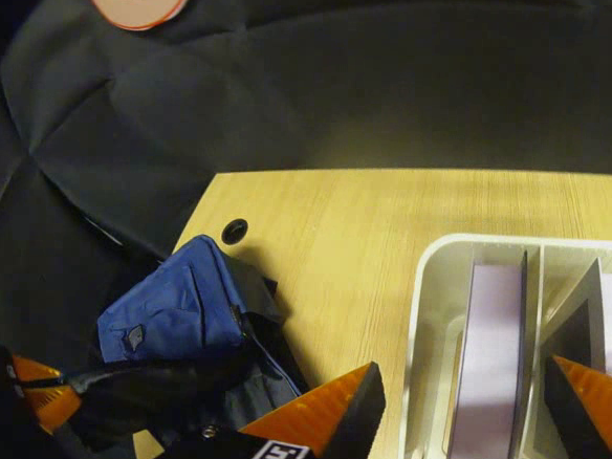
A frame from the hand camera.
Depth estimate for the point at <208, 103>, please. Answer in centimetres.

46.7 cm

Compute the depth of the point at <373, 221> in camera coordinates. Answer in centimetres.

47.4 cm

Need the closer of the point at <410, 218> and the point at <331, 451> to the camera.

The point at <331, 451>

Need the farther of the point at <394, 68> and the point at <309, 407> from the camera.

The point at <394, 68>

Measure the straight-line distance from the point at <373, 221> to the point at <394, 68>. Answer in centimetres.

24.4 cm

